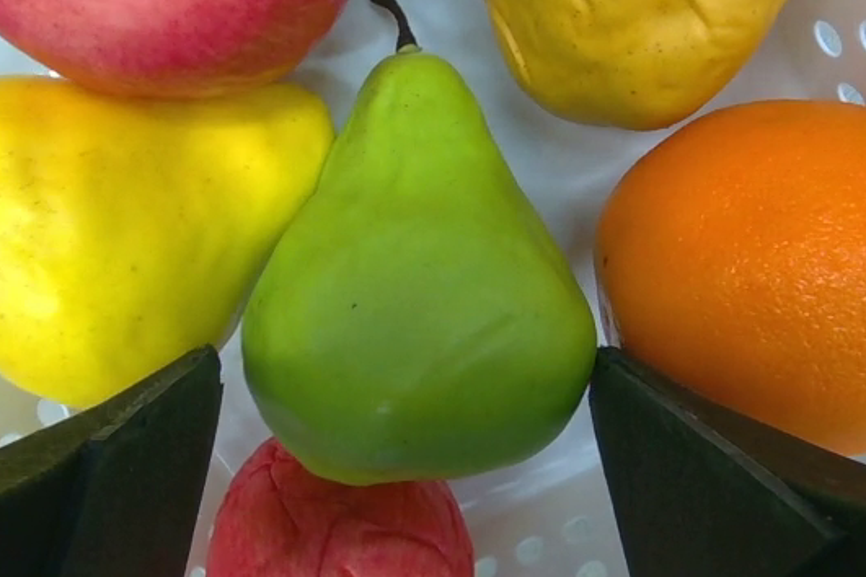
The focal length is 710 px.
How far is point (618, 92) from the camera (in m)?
0.131
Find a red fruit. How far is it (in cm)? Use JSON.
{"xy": [340, 561], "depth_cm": 14.6}
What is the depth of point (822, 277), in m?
0.117
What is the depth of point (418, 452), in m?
0.124
